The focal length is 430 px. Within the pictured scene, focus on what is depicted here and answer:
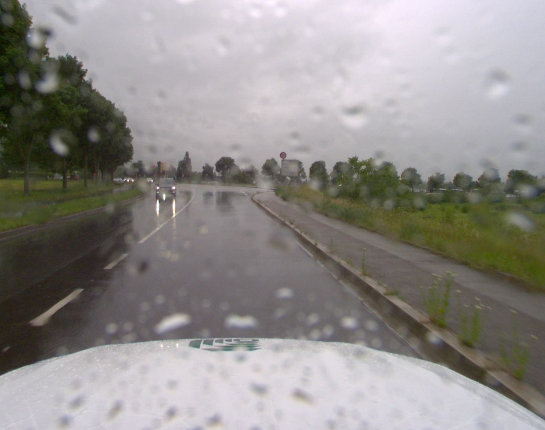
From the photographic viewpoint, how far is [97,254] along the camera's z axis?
863 centimetres

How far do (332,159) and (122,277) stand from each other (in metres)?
33.5

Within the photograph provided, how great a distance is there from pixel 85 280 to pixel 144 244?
3.82m

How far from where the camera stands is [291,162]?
3931cm

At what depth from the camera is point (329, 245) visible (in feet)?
27.7

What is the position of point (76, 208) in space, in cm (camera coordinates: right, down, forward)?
(-908, -27, 1904)

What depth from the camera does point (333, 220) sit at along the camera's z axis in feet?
48.4

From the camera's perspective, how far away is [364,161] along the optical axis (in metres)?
28.6

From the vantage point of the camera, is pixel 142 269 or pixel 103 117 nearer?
pixel 142 269

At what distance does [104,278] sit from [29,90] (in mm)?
15171

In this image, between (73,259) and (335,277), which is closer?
(335,277)

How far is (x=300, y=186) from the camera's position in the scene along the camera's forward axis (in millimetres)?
39409

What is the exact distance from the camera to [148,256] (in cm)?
849

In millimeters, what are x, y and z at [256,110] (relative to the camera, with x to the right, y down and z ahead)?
(-1490, -9354, 38416)

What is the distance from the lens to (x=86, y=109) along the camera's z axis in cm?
3358

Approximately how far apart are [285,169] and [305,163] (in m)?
1.86

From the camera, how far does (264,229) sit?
3945 centimetres

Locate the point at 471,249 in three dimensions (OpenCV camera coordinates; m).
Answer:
(3.36, 0.56, 7.99)

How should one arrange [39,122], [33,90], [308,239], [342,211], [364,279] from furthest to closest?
1. [39,122]
2. [33,90]
3. [342,211]
4. [308,239]
5. [364,279]

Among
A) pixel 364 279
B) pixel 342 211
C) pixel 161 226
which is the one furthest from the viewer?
pixel 342 211

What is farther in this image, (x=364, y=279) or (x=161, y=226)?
(x=161, y=226)

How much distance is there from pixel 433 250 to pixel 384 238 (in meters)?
1.84

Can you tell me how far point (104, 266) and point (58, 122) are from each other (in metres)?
23.7
